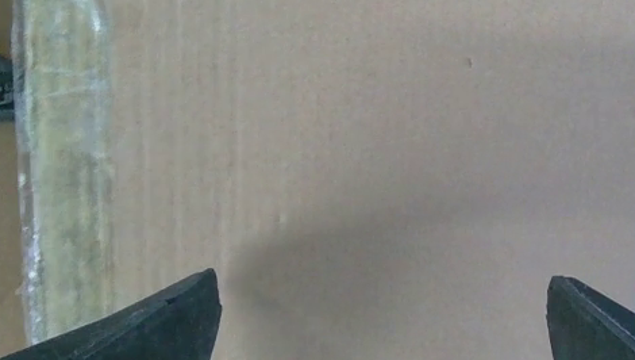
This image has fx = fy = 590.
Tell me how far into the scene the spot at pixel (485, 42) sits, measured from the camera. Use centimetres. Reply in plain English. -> Relative to the camera, the spot at pixel (485, 42) sits at a depth of 17.5cm.
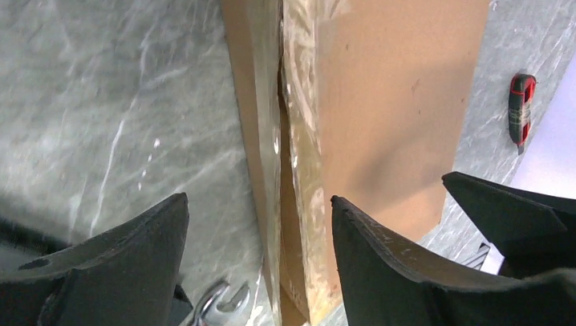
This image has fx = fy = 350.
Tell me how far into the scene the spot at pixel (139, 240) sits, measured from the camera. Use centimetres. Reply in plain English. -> Relative to the camera, the spot at pixel (139, 240) sits at a depth of 9.4cm.
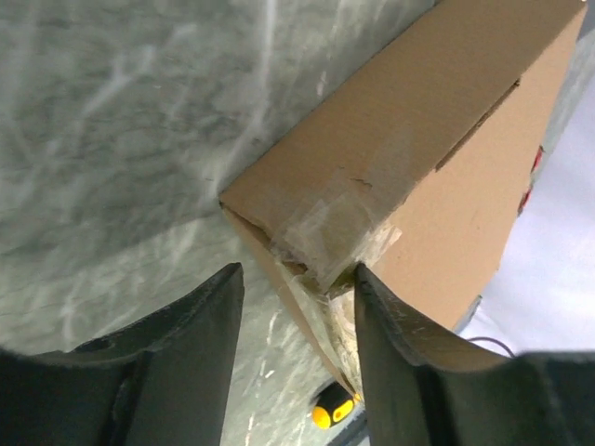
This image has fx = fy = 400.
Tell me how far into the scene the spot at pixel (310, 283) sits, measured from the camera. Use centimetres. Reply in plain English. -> Relative to the camera, the spot at pixel (310, 283) sits at a depth of 13.3cm.
